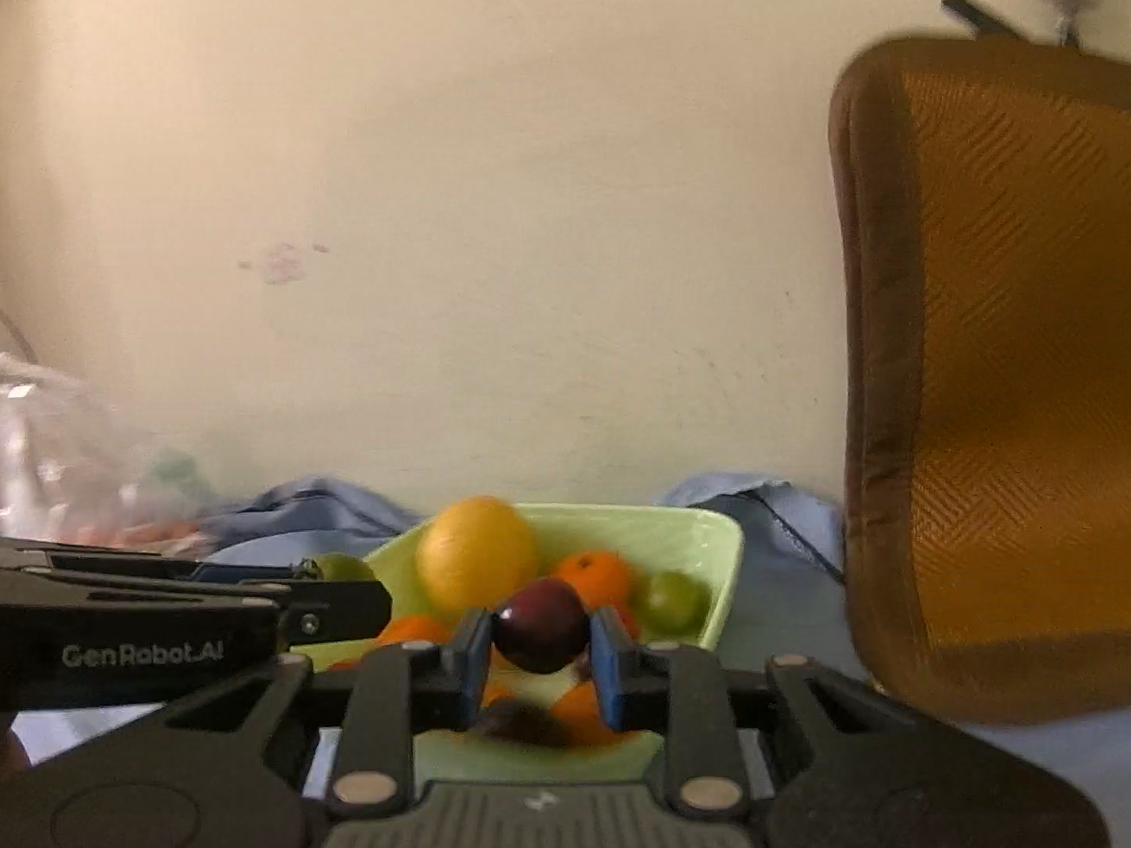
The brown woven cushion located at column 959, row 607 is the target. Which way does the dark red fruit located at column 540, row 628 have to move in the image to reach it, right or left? Right
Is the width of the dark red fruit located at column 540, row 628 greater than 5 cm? No
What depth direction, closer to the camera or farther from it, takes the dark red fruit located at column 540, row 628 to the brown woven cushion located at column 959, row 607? Farther
